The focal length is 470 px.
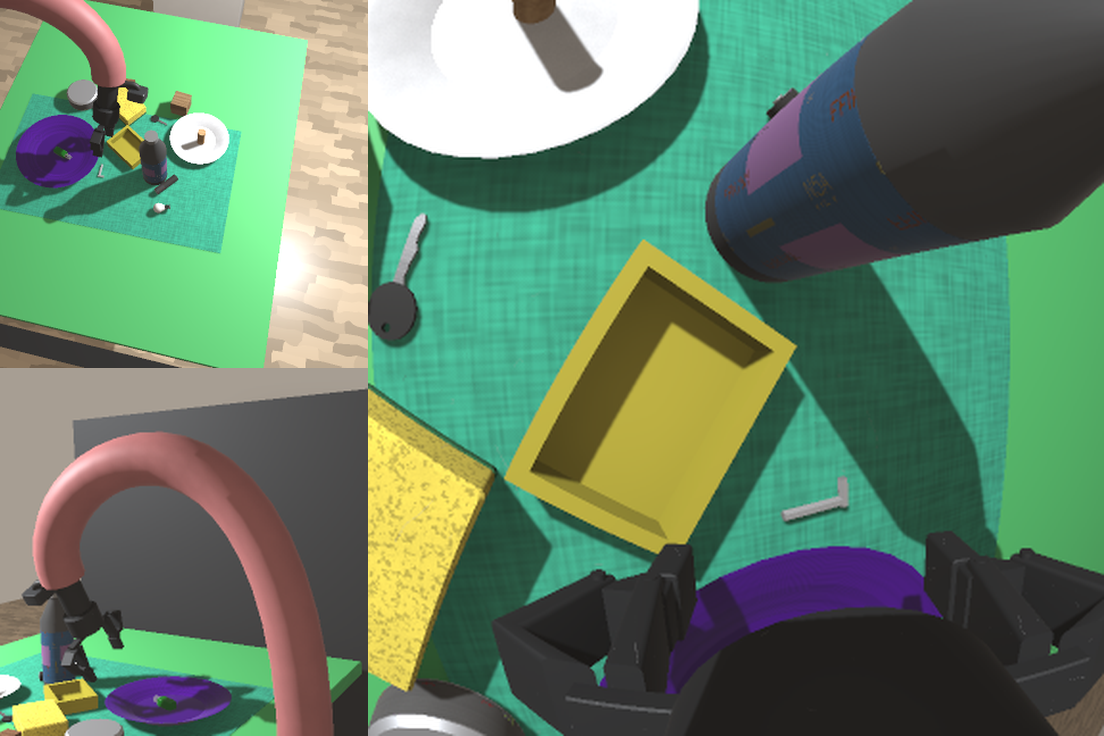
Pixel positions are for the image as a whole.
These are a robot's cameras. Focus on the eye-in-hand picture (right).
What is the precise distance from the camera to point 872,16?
21.9 cm

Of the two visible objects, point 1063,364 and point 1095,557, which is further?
point 1095,557

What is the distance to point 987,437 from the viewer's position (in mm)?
266

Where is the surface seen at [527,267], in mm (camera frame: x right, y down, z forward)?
(-84, -40, 171)

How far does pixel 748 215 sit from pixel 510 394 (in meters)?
0.114

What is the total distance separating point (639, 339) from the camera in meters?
0.186

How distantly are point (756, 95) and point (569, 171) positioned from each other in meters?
0.096

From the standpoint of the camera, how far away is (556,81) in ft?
0.536

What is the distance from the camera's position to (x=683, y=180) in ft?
0.625

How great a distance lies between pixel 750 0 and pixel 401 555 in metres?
0.294

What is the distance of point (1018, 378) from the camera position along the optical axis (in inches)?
10.85

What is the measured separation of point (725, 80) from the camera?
19.3cm

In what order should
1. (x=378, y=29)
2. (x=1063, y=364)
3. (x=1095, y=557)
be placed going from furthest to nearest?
(x=1095, y=557) → (x=1063, y=364) → (x=378, y=29)

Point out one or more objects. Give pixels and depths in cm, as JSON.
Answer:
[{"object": "bottle", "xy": [970, 127], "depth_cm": 6.8}, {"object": "sponge", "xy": [380, 530], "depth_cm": 12.5}, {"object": "plate", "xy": [512, 69], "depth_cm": 15.6}, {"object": "tray", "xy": [650, 405], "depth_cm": 18.9}, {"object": "hex key", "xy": [821, 504], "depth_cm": 21.9}]

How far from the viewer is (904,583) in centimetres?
22.3

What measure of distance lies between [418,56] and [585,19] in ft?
0.254

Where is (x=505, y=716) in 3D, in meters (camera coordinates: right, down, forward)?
(-0.117, 0.167, 0.163)

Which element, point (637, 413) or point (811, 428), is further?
point (811, 428)
